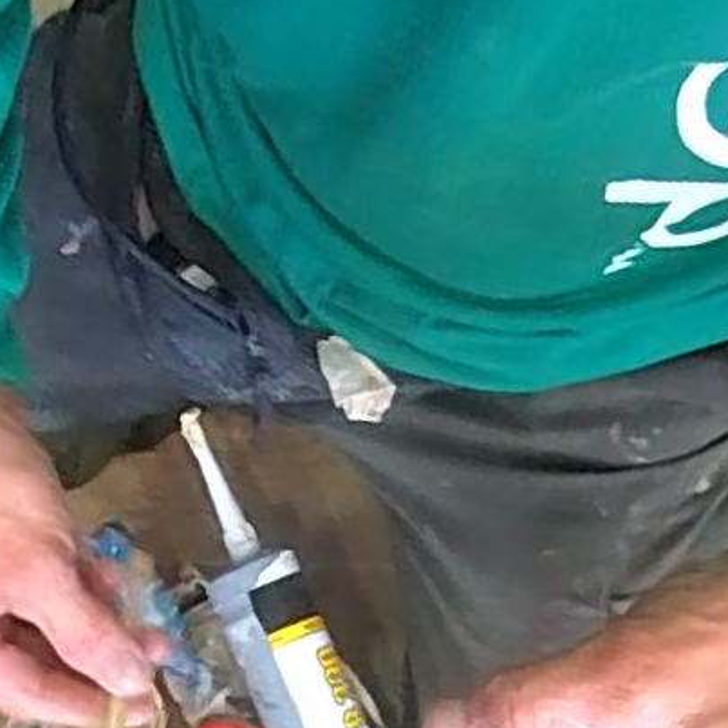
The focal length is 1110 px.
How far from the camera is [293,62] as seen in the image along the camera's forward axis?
39.8 cm

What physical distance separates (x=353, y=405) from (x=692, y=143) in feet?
0.637

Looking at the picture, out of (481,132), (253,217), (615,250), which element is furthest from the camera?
(253,217)

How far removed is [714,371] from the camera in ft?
1.657

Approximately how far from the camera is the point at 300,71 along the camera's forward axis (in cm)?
40.0

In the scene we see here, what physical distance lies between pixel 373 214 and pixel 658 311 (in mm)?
127

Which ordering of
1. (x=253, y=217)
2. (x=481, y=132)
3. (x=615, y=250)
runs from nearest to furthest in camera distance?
(x=481, y=132)
(x=615, y=250)
(x=253, y=217)

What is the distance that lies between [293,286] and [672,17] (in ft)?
0.812

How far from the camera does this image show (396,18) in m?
0.339

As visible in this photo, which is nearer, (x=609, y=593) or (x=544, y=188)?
(x=544, y=188)

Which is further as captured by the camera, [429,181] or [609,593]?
[609,593]

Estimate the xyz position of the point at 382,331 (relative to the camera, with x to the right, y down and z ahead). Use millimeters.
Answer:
(8, -14, 502)

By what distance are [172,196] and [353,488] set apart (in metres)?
0.325

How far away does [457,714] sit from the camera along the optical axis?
0.983ft

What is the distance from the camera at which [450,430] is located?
54.8 cm

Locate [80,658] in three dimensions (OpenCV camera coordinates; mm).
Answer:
(-99, 103, 382)

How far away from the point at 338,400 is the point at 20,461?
0.165 metres

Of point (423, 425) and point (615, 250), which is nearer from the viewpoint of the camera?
point (615, 250)

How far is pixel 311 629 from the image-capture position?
0.602m

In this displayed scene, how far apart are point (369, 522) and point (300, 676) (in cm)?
20.6

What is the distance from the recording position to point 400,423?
21.70 inches

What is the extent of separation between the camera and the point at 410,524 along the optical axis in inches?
23.19

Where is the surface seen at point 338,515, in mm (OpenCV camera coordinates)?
(-18, 109, 790)
